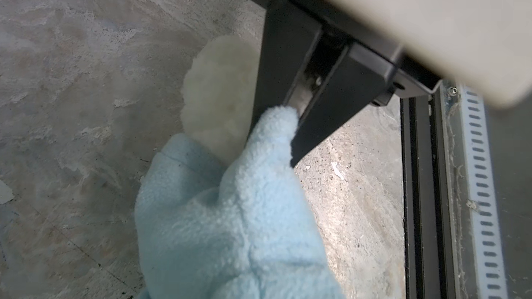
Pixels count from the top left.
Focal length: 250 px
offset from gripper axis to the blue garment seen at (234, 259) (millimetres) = left: 14, then up: 23
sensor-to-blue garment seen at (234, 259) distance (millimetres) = 77
